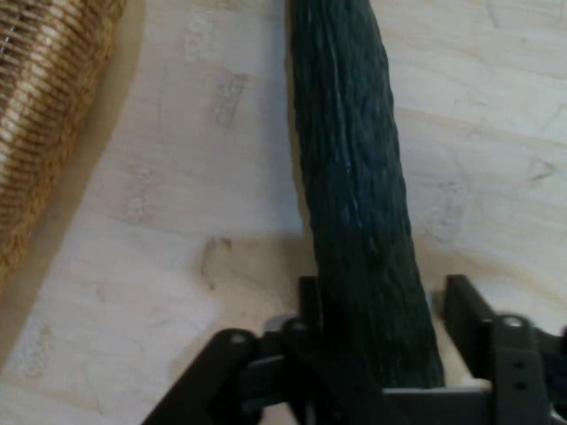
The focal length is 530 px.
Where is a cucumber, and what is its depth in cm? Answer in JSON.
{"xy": [376, 312], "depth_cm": 17.8}
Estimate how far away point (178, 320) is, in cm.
22.2
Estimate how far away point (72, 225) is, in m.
0.230
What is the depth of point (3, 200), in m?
0.159
